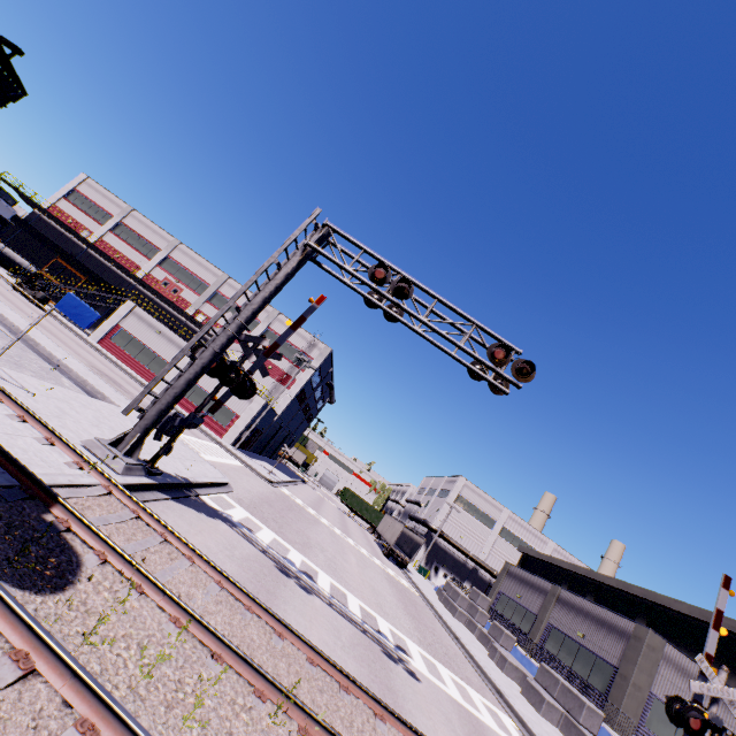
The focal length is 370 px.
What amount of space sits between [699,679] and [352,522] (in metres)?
47.2

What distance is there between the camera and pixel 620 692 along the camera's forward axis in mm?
18406

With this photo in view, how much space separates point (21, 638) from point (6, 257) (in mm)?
52666

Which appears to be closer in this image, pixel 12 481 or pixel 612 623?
pixel 12 481

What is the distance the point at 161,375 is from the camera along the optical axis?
32.1 ft

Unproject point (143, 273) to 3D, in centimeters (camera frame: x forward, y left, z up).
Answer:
(4516, 2759, 1164)

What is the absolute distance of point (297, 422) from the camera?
181 feet

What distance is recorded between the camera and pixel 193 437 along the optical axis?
24.3 meters

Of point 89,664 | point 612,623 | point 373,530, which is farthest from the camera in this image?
point 373,530

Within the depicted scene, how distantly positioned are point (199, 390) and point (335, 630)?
28499mm

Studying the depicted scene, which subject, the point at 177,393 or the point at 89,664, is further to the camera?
the point at 177,393

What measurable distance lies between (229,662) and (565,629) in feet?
89.5

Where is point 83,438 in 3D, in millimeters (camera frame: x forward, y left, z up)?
(9453, 7311, -1817)

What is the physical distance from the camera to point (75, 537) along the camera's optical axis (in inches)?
221

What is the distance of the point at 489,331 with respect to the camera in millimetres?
10961

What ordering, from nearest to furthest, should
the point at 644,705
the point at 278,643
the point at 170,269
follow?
the point at 278,643, the point at 644,705, the point at 170,269

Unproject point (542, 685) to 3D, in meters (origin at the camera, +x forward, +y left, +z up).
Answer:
(19.56, -9.26, -16.90)

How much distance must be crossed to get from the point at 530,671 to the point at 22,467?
2794 centimetres

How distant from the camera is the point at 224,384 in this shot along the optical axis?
35.8 ft

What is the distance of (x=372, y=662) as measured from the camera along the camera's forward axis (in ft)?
32.3

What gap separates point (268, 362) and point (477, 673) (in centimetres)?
3445

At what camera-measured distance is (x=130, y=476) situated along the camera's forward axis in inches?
363

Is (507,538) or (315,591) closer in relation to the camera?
(315,591)
